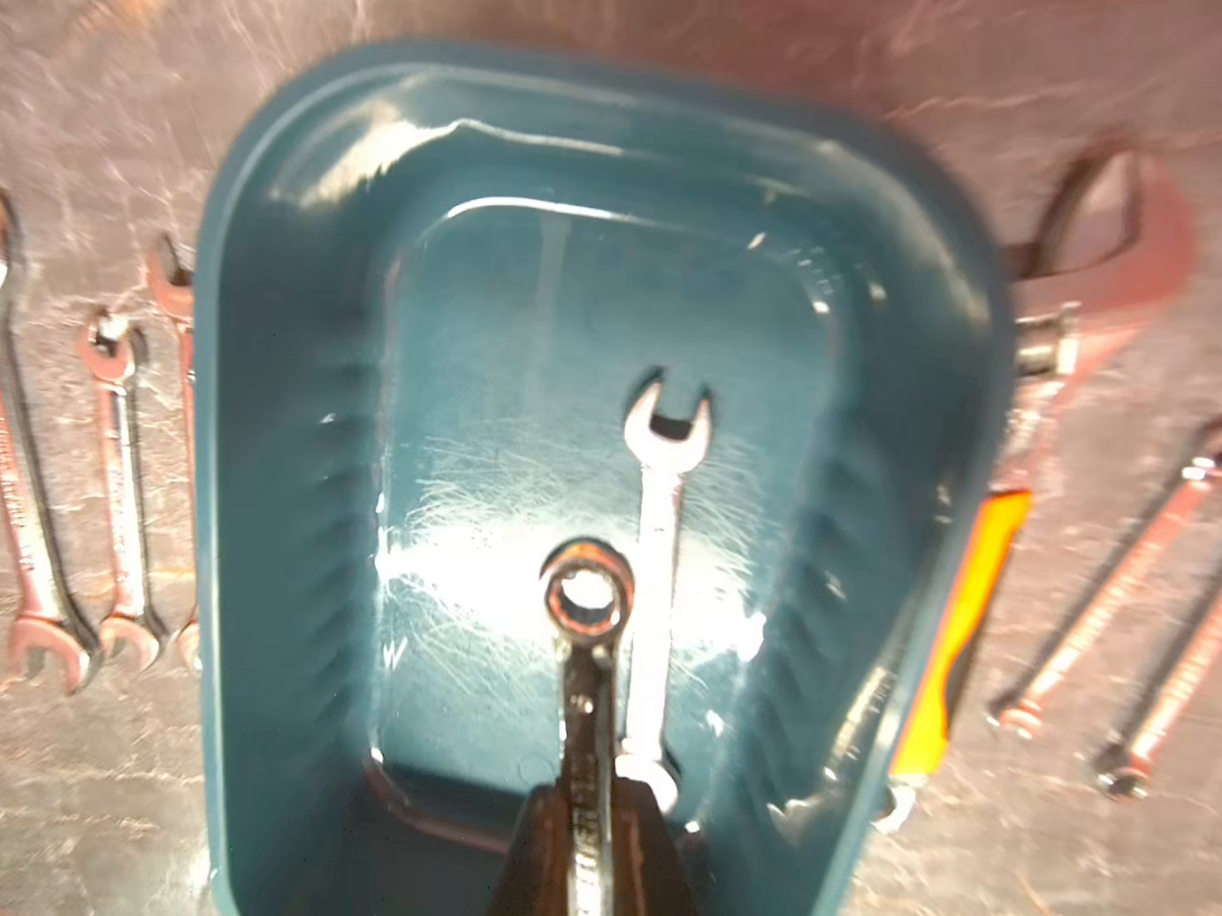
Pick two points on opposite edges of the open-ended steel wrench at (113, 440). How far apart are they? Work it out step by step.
True size ~ 11.9 cm
Edges: (102, 310), (131, 649)
Size in the image = sqrt((131 - 102)**2 + (649 - 310)**2) = 340 px
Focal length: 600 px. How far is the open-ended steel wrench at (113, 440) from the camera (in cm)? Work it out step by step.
Depth = focal length * true size / size in the image = 600 * 11.9 / 340 = 21.0 cm
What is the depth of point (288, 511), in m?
0.172
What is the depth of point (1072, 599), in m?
0.188
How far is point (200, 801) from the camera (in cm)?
24.9
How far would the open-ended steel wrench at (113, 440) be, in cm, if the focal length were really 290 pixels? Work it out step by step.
Depth = focal length * true size / size in the image = 290 * 11.9 / 340 = 10.2 cm
